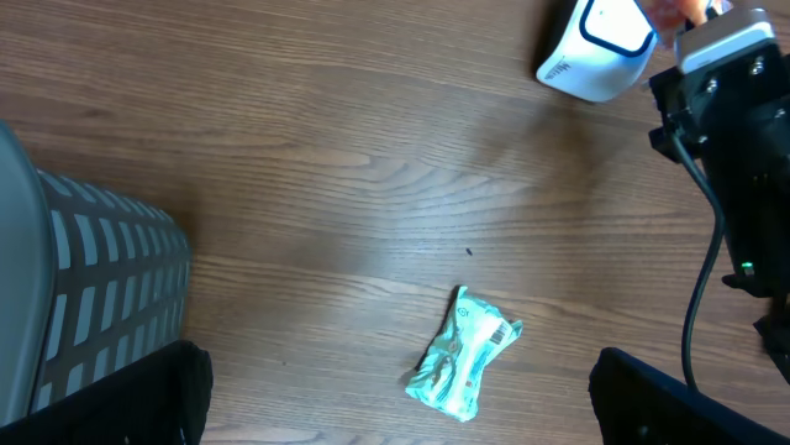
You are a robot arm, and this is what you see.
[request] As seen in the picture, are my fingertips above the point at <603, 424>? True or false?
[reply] True.
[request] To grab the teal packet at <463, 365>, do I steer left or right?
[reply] Confirmed: right.
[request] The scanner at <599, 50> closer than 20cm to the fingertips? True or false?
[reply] false
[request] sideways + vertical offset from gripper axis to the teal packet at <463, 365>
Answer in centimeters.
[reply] The sideways and vertical offset from the gripper's axis to the teal packet at <463, 365> is 6.4cm to the right and 22.3cm down.
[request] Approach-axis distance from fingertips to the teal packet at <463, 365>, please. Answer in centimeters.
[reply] Something like 21.9cm.
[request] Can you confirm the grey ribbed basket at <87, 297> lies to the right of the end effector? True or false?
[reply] false
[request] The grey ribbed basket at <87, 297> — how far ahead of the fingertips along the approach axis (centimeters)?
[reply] 8.0cm more.
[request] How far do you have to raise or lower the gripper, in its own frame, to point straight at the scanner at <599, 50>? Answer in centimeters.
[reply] The up/down move of the end effector in its own frame that lines it up with the scanner at <599, 50> is 5.4cm up.
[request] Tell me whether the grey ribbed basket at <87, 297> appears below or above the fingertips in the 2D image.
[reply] In the 2D image, the grey ribbed basket at <87, 297> is above the fingertips.
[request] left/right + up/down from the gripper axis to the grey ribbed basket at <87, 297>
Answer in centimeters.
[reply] Move the gripper 14.4cm to the left and 4.0cm down.
